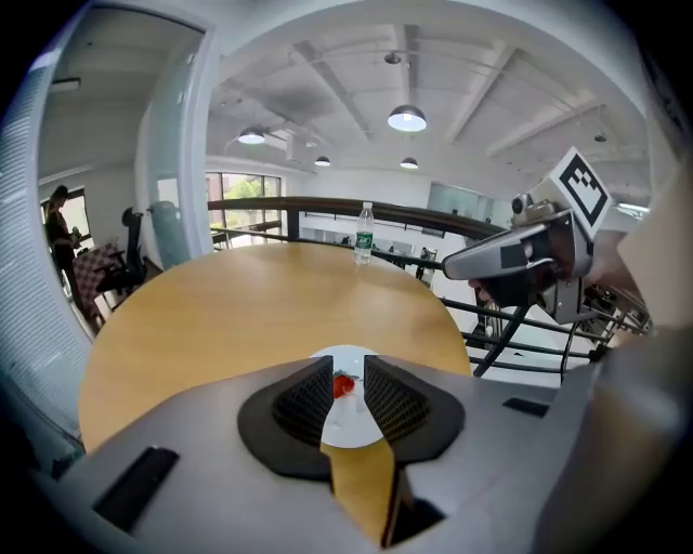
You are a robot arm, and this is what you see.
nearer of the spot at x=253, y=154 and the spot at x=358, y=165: spot at x=253, y=154
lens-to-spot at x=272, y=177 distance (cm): 521
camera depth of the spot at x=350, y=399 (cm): 18
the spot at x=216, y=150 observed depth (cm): 262
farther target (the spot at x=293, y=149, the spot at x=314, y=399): spot at x=293, y=149
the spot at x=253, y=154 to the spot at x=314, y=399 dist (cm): 564
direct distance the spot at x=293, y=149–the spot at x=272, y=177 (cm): 239
